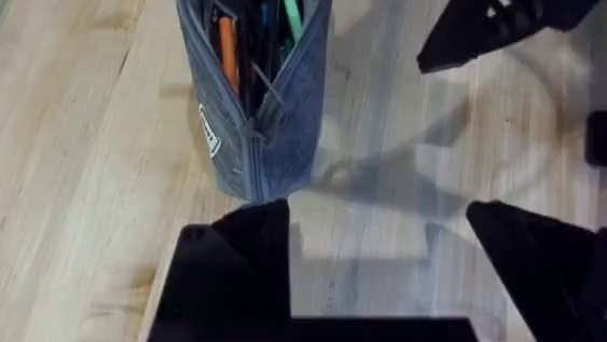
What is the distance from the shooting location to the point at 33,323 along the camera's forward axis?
300 millimetres

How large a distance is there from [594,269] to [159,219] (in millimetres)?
285

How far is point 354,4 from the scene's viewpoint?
374 millimetres

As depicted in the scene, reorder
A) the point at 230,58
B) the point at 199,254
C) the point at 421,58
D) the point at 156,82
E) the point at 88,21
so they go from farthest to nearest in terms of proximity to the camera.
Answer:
the point at 88,21 → the point at 156,82 → the point at 230,58 → the point at 421,58 → the point at 199,254

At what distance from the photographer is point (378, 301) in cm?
29.2

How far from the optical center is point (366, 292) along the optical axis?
0.967 feet

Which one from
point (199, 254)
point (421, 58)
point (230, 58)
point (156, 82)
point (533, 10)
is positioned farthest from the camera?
point (156, 82)

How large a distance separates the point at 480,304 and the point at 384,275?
71 mm

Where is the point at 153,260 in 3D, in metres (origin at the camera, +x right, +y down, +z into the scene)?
(-0.120, 0.072, 0.310)

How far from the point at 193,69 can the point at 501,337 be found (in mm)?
287

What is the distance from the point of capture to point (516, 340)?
0.28 meters

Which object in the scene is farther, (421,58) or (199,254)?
(421,58)

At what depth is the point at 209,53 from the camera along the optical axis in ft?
0.82

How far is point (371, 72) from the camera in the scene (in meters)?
0.35

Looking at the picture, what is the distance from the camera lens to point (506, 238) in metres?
0.17

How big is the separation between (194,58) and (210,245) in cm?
16.1

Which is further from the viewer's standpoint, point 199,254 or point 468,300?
point 468,300

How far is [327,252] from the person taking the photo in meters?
0.30

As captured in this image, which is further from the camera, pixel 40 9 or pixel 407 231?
pixel 40 9

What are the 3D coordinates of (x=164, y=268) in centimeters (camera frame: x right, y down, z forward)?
(-11.1, 7.7, 30.8)

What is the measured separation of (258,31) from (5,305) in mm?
302

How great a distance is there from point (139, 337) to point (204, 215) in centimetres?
10.4

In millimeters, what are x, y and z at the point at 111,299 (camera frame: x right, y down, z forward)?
(-151, 101, 302)
